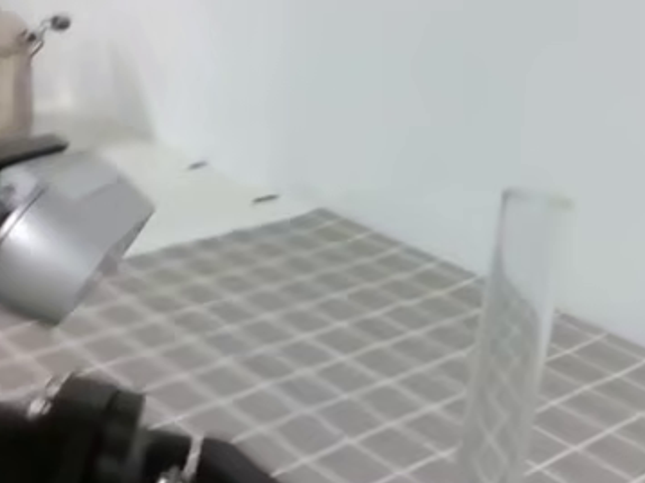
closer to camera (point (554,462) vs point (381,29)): point (554,462)
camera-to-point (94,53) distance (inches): 59
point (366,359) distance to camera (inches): 33
